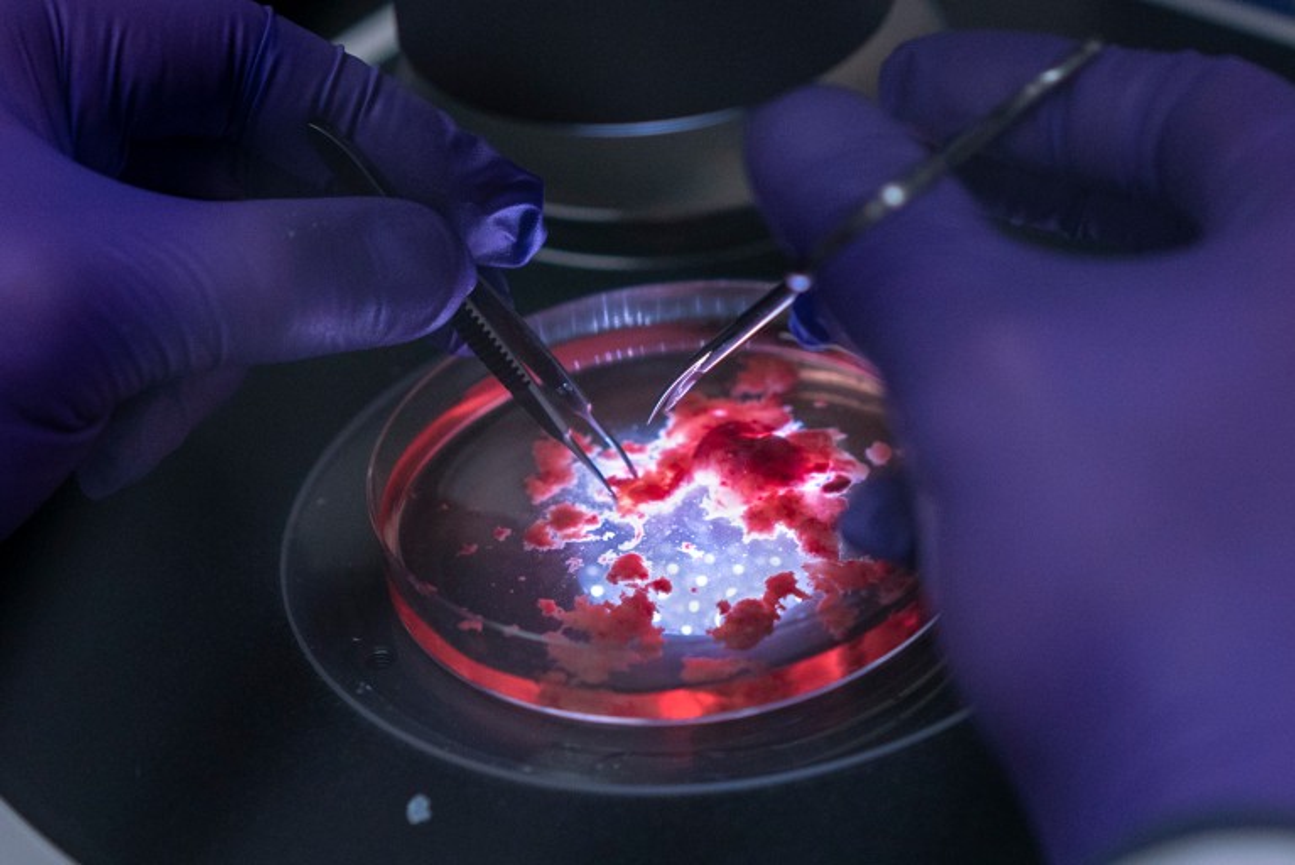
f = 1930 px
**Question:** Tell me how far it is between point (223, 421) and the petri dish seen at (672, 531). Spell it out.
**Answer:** Ten centimetres

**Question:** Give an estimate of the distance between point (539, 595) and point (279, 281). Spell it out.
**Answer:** Seven centimetres

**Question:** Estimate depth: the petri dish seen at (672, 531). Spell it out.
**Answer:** Thirty-six centimetres

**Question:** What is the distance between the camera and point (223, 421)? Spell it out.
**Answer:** Forty centimetres

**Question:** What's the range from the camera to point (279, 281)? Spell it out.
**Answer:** Thirty-five centimetres

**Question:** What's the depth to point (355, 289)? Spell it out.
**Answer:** Thirty-six centimetres

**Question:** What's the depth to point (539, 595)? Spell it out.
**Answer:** Thirty-five centimetres

